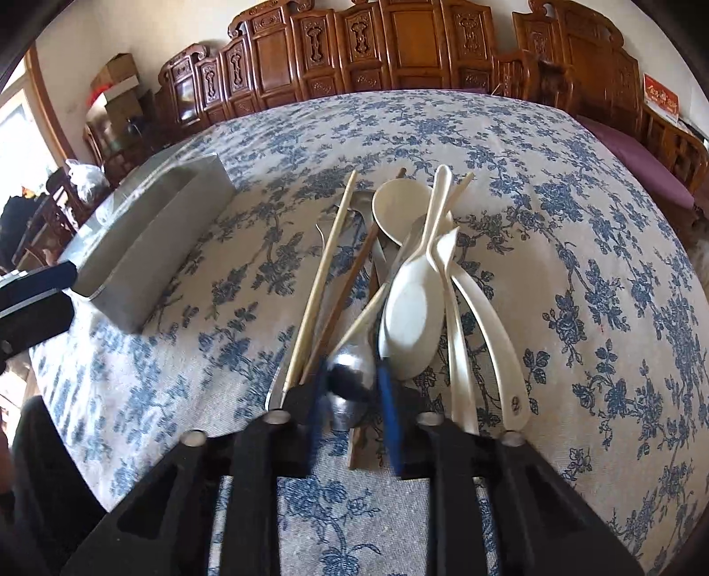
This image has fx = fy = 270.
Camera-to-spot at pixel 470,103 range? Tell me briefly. Estimated at 383 millimeters.
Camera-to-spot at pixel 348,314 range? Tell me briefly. Estimated at 157 millimeters.
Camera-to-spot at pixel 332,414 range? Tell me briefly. Estimated at 115 millimeters.
